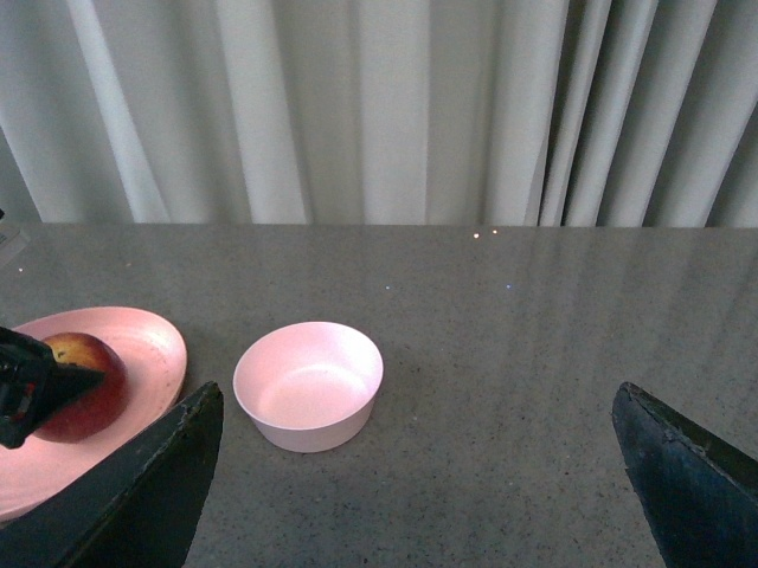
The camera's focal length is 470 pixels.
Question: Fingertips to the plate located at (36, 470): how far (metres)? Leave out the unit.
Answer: 0.385

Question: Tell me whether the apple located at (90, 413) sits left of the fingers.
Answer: Yes.

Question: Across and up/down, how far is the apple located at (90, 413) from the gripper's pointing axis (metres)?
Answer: 0.234 left, then 0.197 down

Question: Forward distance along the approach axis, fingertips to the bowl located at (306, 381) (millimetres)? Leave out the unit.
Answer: 256

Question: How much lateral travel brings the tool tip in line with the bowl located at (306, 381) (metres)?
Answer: 0.076 left

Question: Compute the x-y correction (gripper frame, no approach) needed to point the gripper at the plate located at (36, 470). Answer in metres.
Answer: 0.268 left, then 0.225 down

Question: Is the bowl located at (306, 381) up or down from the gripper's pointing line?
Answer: down

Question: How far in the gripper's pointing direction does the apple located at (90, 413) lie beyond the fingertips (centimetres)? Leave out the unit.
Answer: 19.1

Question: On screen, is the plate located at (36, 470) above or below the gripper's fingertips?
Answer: Below.

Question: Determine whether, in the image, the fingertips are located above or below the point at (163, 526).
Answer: Above.

